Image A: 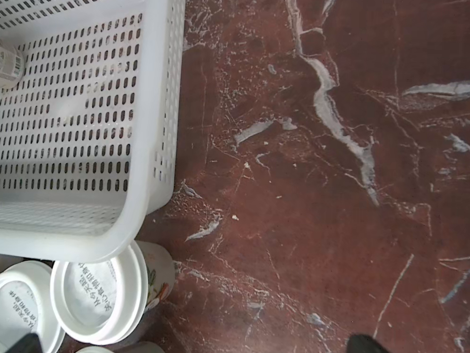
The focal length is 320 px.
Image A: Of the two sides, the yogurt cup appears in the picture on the left.
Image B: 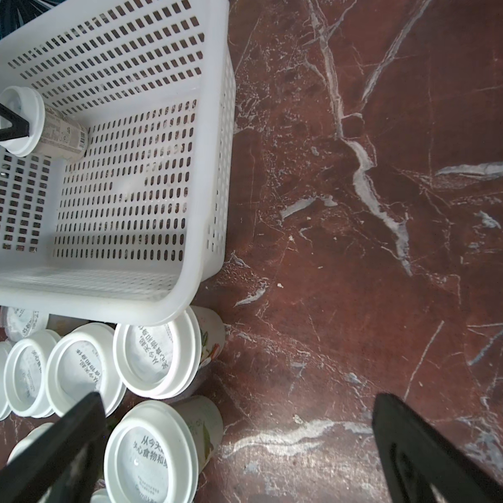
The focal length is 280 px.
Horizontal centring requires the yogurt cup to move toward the right.
